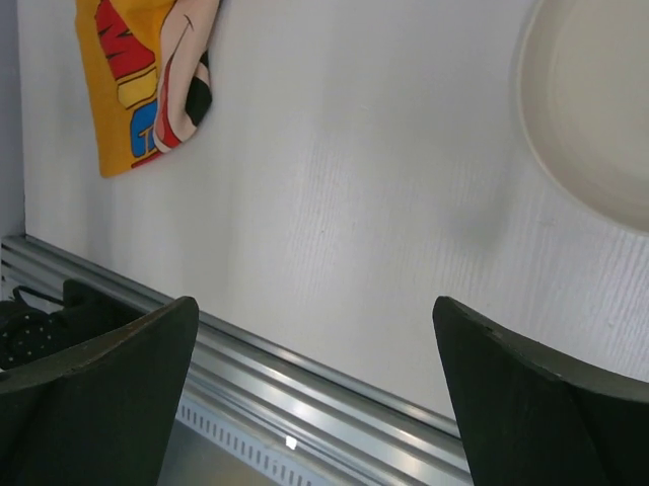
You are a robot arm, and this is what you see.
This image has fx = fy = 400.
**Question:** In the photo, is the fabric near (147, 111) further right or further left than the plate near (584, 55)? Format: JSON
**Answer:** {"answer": "left"}

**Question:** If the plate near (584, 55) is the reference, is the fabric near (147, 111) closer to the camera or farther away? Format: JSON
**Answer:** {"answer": "farther"}

